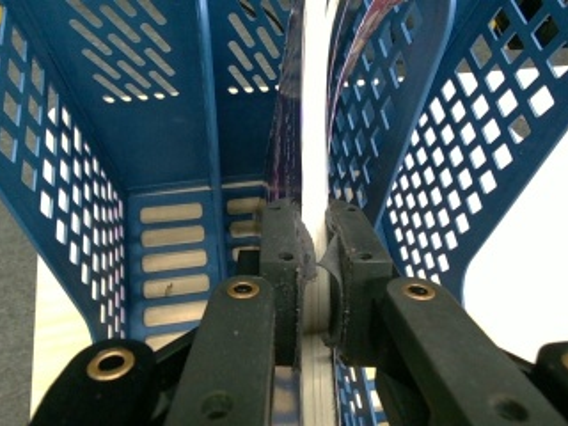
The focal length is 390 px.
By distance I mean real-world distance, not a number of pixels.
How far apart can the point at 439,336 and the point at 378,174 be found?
0.147 metres

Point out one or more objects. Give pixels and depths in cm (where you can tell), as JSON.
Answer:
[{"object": "blue rack", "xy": [167, 141], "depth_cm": 30.3}, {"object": "thin magazine", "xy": [309, 134]}]

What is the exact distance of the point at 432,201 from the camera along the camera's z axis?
0.999ft

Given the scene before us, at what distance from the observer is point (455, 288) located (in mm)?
284

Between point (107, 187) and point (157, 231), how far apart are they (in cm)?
7.6

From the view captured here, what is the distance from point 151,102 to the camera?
0.850ft

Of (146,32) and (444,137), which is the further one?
(444,137)

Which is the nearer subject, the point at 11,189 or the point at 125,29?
the point at 11,189

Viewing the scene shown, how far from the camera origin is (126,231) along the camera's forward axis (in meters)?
0.343

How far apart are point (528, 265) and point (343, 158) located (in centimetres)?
27.5

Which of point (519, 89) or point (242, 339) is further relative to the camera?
point (519, 89)

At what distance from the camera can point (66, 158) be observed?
0.212 m

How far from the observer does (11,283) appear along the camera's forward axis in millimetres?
914

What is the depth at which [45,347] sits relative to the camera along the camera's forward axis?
312mm

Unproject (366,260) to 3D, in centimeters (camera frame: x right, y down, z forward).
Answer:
(1.8, 1.0, 8.3)

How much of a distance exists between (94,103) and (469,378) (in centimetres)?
26.3

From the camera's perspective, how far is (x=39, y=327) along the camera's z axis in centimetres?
31.6

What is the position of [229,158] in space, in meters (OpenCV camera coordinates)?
(-0.049, -0.049, 0.348)
